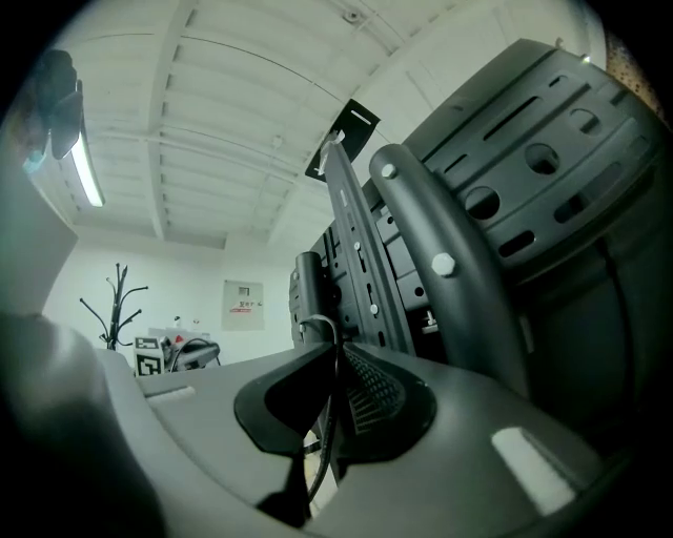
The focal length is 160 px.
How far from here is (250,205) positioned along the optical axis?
171.7cm

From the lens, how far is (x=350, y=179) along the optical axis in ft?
0.799

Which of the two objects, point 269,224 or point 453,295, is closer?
point 453,295

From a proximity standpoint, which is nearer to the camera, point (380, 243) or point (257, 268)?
point (380, 243)

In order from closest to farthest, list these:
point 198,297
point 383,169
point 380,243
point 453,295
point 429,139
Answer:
point 453,295 → point 383,169 → point 380,243 → point 429,139 → point 198,297

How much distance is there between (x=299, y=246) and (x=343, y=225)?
255.0 cm

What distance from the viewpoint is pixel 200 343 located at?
0.285m

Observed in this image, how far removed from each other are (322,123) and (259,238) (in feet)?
5.638

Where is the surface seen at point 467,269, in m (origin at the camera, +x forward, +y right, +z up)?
(0.070, 0.068, -0.002)

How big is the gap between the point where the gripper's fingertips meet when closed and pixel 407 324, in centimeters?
8.2

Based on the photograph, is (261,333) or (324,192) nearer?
(261,333)

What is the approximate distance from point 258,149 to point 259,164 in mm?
156

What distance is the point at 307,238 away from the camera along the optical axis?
253.6 centimetres

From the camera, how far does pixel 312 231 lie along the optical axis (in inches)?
95.68

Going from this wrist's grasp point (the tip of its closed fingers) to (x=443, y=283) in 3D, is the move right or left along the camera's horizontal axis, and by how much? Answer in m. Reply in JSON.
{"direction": "right", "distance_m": 0.067}

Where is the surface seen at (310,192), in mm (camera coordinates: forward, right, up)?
(1771, -324, 862)

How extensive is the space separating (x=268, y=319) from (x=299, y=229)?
1343 millimetres

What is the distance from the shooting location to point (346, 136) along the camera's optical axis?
36.6cm

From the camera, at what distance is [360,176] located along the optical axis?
5.537ft

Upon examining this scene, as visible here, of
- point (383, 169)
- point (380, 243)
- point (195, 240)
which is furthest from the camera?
point (195, 240)

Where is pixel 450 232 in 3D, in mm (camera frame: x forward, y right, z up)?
(81, 66, 19)

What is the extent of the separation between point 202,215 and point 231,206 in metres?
0.449

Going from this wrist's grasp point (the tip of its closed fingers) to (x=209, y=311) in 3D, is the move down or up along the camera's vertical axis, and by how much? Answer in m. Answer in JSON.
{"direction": "down", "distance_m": 0.465}

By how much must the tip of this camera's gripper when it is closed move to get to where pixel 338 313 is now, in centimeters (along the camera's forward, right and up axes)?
(13.3, 0.7, -2.3)

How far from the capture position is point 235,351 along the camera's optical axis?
134.9 cm

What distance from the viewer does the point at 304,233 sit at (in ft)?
7.981

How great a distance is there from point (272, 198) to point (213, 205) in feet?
2.414
